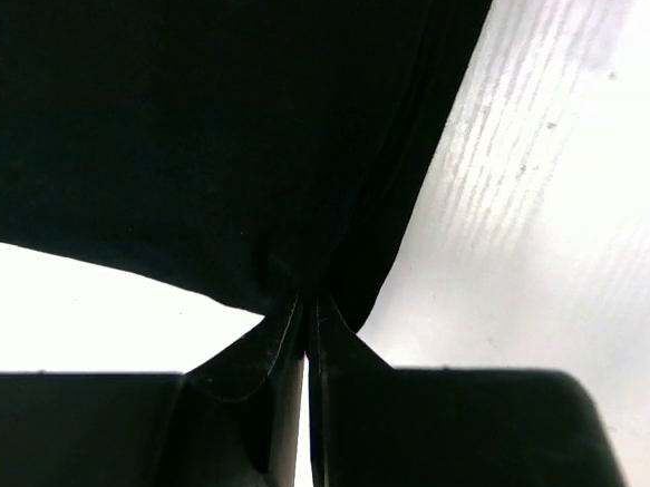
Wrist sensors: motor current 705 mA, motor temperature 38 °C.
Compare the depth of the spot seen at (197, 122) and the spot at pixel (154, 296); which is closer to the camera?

spot seen at (197, 122)

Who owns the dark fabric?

Can't tell from the photo.

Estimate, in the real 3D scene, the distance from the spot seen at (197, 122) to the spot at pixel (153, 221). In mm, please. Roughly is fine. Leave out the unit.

45

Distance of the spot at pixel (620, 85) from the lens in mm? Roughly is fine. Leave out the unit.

131

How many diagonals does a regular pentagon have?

Five diagonals.

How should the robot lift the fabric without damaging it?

Pinch it gently and lift slowly.

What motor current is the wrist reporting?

The wrist reports a motor current of 705 mA.

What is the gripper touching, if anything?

The edge of a dark cloth, it seems.

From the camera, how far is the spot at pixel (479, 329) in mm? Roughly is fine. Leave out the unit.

178

